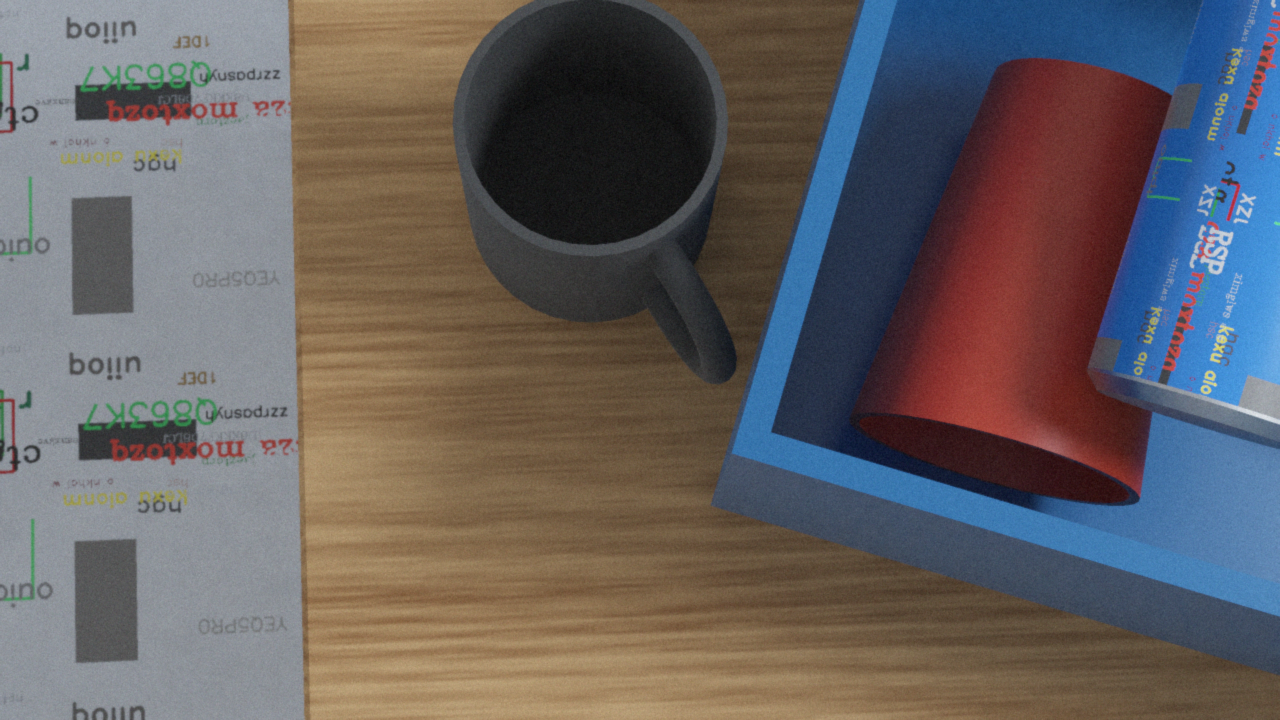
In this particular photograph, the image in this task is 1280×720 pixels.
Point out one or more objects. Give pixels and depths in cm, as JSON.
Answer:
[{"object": "mug", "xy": [598, 167], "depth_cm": 81.9}]

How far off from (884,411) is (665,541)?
0.310 feet

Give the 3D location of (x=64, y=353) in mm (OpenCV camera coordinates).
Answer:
(-327, -4, 1545)

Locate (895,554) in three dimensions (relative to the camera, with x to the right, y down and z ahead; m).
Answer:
(0.074, 0.057, 0.791)

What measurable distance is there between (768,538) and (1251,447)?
5.77 inches

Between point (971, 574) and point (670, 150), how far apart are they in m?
0.156

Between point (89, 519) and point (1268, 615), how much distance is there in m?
0.963

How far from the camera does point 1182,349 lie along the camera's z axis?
0.683 meters

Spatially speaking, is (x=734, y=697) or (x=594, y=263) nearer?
(x=594, y=263)

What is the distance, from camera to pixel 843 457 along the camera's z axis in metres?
0.689

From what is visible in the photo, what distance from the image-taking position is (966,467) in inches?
31.65

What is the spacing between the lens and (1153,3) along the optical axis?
2.729ft

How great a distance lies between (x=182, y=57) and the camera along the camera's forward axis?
157.4 centimetres

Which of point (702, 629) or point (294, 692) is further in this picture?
point (294, 692)

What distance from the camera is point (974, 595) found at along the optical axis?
804 mm

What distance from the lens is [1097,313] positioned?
2.419 ft

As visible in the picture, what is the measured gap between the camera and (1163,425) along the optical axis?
811 mm

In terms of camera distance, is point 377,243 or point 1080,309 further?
point 377,243
